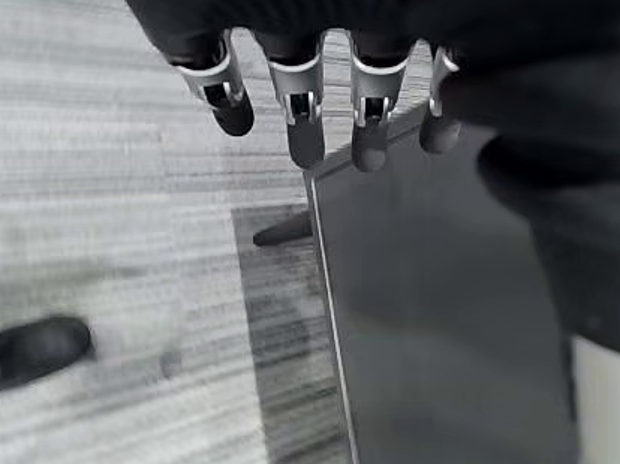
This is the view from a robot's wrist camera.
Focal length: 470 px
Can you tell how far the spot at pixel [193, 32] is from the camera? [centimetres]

8.5cm

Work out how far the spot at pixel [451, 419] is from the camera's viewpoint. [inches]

13.0in

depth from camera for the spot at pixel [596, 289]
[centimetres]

5.9cm

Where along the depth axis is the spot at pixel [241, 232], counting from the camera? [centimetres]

65.2cm

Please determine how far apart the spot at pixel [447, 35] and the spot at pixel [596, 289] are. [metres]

0.039m

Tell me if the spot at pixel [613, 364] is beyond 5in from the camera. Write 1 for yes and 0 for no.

0

